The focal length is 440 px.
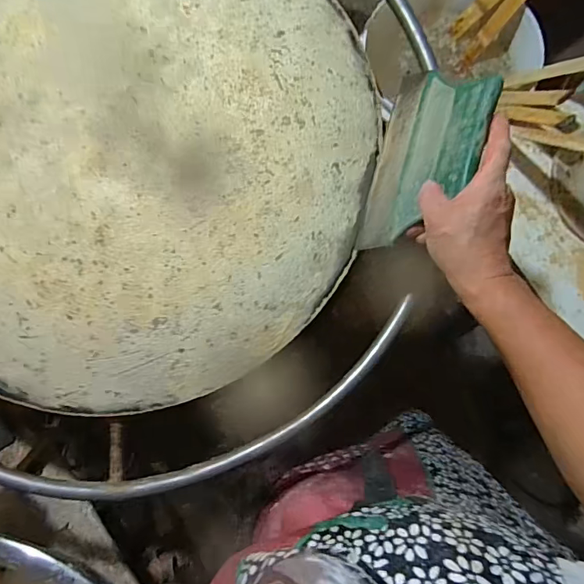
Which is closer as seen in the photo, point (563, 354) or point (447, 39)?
point (563, 354)

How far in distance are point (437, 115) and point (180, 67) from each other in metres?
0.304

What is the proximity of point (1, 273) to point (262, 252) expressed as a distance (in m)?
0.307

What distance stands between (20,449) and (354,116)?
0.649 metres

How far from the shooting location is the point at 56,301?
0.478m

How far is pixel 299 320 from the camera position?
494 millimetres

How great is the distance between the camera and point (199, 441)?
95.2cm

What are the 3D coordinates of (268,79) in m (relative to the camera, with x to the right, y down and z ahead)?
(-0.034, -0.256, 0.531)

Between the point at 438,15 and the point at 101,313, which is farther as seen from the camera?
the point at 438,15

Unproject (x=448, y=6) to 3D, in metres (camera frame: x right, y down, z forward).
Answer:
(0.262, -0.497, 0.803)

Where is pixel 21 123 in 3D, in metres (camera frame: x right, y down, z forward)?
(-0.335, -0.207, 0.502)

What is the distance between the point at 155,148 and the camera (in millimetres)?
509

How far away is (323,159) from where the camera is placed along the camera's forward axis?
52.0 centimetres

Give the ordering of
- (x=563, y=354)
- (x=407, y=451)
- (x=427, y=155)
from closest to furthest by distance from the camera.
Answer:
(x=563, y=354)
(x=427, y=155)
(x=407, y=451)

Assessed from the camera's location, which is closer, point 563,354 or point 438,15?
point 563,354

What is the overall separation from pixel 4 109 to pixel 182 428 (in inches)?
27.18

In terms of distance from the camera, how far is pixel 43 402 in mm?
461

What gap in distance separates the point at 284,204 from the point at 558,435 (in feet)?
1.087

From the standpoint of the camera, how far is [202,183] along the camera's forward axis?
50.6 centimetres

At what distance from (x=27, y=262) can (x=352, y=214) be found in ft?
1.250

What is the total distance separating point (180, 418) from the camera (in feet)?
3.076

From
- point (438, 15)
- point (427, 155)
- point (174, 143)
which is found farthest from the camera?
point (438, 15)

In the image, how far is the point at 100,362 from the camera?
472 millimetres
